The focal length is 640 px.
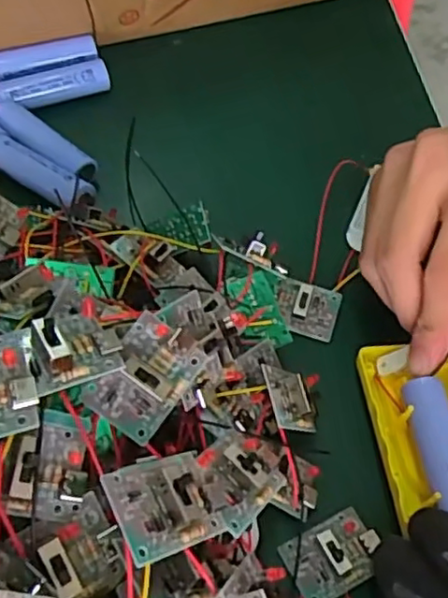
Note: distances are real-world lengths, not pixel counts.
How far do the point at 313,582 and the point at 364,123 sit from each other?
307 millimetres

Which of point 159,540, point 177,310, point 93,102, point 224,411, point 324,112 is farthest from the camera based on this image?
point 324,112

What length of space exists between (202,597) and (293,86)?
0.35 meters

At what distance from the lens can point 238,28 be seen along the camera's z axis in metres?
0.43

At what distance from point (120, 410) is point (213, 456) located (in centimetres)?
3.5

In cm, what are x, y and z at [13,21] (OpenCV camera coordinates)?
(-11.6, -15.3, 35.2)

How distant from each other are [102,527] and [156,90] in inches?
11.34

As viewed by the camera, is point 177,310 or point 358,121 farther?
point 358,121

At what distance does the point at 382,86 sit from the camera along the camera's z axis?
44.6cm

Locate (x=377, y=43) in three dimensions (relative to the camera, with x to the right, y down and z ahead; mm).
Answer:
(110, -183, 454)

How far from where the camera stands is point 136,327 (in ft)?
0.67

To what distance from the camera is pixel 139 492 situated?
0.18 m

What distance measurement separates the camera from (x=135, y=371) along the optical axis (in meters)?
0.20

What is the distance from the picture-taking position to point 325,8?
44.8 cm

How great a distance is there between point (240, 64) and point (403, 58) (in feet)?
0.40

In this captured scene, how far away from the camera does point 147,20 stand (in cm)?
39.2

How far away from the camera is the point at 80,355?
0.629 ft

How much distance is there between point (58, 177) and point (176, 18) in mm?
154

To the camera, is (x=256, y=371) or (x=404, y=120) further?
(x=404, y=120)

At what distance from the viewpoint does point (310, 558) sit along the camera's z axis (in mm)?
247

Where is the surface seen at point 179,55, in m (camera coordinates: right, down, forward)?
(-0.029, -0.157, 0.412)

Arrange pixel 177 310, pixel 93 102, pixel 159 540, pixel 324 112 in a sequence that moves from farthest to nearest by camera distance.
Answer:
pixel 324 112 > pixel 93 102 > pixel 177 310 > pixel 159 540

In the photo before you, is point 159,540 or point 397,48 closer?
point 159,540
